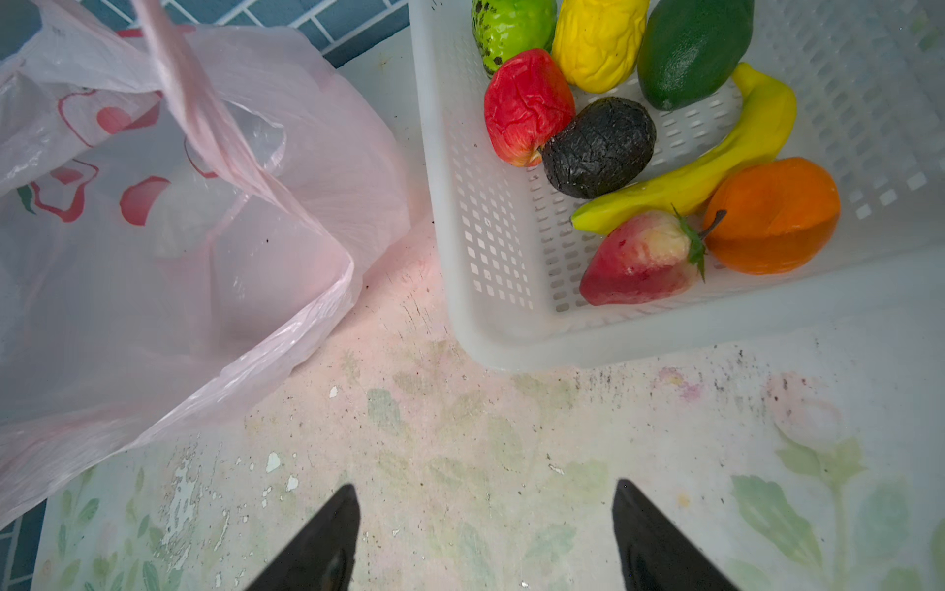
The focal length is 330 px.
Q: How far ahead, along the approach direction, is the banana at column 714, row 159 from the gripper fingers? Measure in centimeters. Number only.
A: 17.4
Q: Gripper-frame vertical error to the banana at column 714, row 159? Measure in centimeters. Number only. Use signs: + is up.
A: 7.1
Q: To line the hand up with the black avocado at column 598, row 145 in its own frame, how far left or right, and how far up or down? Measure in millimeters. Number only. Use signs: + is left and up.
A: [-82, 78]
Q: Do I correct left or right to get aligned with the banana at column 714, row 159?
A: right
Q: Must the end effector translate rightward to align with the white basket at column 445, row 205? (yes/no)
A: No
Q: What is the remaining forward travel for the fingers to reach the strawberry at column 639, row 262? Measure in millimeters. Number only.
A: 125
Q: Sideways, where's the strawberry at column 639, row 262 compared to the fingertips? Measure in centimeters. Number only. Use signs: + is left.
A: -9.5
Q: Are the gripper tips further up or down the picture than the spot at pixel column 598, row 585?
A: Up
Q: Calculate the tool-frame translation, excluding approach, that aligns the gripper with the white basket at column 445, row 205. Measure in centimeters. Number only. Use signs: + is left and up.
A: [2.1, 4.8]
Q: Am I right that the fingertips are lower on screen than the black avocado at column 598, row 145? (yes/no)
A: Yes
